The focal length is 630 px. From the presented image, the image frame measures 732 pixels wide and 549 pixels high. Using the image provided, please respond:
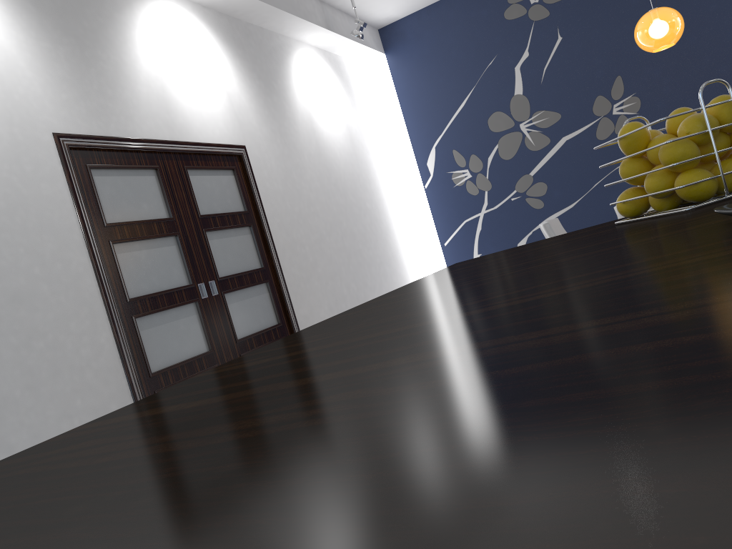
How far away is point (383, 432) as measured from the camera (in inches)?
9.3

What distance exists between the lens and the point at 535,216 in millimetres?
7045

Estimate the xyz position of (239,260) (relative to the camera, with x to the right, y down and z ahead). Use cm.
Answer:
(-93, -10, 466)

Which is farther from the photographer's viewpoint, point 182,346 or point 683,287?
point 182,346

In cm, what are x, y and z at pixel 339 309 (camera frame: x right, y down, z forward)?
(-23, 31, 569)

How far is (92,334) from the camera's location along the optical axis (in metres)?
3.34

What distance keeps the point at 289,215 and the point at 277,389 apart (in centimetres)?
501

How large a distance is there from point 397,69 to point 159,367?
502 cm

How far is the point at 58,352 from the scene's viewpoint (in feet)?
10.3

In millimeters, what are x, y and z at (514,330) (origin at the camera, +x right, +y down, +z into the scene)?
(86, 33, 370)

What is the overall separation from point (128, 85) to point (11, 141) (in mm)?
1026

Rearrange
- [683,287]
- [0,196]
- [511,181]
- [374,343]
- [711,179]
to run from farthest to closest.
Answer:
[511,181]
[0,196]
[711,179]
[374,343]
[683,287]

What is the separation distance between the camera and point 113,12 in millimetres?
4082

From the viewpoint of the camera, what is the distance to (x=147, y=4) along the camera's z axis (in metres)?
4.40

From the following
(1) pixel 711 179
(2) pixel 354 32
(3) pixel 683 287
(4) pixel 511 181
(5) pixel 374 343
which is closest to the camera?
(3) pixel 683 287

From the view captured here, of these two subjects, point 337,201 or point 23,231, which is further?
point 337,201

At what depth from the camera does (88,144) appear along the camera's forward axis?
3628 mm

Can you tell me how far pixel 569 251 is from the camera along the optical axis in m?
0.82

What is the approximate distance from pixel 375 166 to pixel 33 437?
197 inches

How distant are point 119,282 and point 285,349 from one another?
3.25 m

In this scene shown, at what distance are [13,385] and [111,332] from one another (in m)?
0.63

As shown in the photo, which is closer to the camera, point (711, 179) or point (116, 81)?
point (711, 179)

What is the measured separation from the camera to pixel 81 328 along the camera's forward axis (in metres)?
3.30
